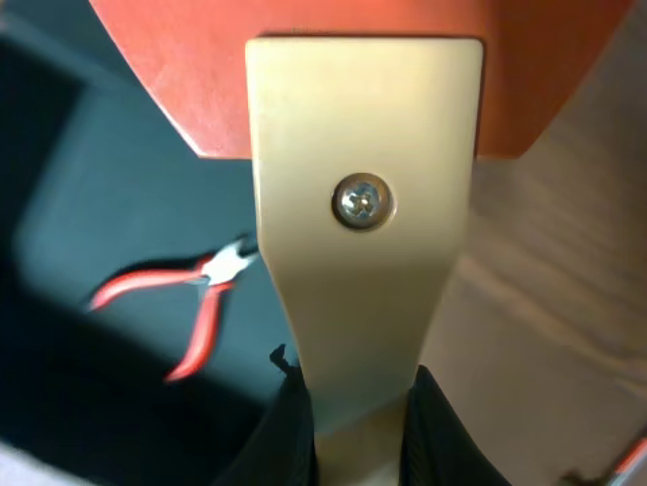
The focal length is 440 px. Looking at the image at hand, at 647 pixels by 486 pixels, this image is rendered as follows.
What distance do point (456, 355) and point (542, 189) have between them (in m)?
0.127

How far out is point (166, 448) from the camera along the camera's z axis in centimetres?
28.7

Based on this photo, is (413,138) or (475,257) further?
(475,257)

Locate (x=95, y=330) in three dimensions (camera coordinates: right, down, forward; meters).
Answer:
(-0.149, 0.057, 0.295)

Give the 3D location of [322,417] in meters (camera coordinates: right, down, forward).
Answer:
(0.000, 0.032, 0.080)

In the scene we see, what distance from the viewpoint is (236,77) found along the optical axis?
0.062m

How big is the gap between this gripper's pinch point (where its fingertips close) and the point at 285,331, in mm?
205

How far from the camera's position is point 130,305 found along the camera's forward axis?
0.292 m

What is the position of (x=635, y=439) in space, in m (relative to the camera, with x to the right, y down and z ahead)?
(0.237, 0.149, 0.315)

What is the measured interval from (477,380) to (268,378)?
0.483 feet

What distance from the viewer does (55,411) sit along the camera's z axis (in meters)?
0.263

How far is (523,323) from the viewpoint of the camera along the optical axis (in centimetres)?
29.7

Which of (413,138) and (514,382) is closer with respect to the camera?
(413,138)

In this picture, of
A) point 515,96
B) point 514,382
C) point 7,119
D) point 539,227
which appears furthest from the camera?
point 514,382

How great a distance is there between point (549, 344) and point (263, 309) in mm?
202

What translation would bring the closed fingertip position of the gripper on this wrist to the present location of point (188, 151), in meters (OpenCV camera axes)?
(-0.088, -0.090, 0.178)

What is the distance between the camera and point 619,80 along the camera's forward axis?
0.265m

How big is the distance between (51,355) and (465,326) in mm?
276

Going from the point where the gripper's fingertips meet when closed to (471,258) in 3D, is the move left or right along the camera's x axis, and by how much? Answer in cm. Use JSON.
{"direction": "right", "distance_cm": 9.3}

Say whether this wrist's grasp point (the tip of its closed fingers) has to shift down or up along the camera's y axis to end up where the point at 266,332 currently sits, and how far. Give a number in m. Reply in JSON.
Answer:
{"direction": "down", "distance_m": 0.025}

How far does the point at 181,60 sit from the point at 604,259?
0.313 metres

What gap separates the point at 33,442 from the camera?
0.239 m

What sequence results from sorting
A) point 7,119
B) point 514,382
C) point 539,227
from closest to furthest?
1. point 7,119
2. point 539,227
3. point 514,382

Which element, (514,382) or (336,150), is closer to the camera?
(336,150)

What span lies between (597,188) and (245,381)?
271 millimetres

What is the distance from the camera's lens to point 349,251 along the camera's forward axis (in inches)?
2.67

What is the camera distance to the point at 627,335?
0.979 feet
